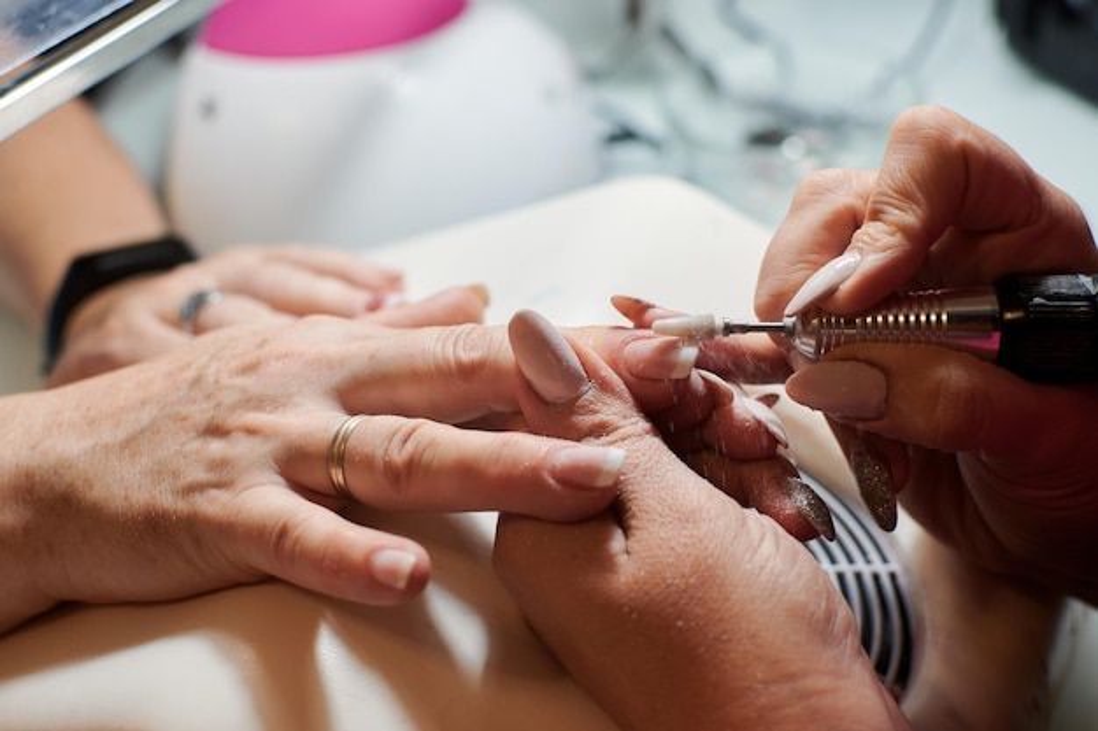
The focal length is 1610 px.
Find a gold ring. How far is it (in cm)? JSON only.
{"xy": [341, 454], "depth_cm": 34.4}
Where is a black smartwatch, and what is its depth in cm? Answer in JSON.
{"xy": [106, 276], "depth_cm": 58.6}
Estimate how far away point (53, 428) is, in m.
0.378
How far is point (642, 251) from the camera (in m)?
0.443
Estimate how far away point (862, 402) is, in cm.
33.4
